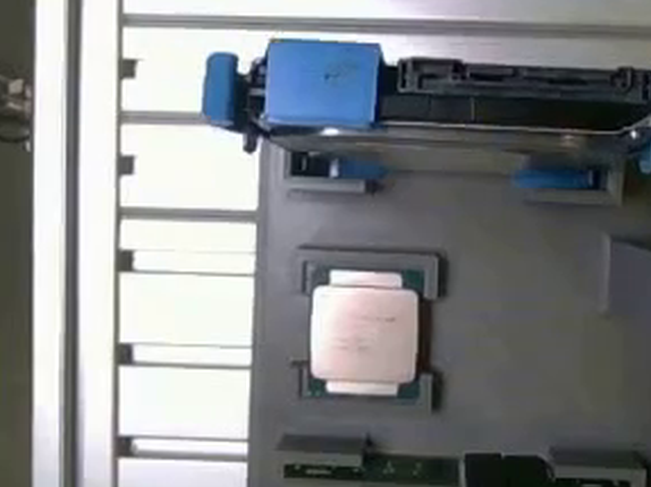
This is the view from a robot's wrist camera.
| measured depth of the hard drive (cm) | 21.4 |
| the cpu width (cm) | 4.3 |
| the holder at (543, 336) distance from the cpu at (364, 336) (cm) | 7.3 |
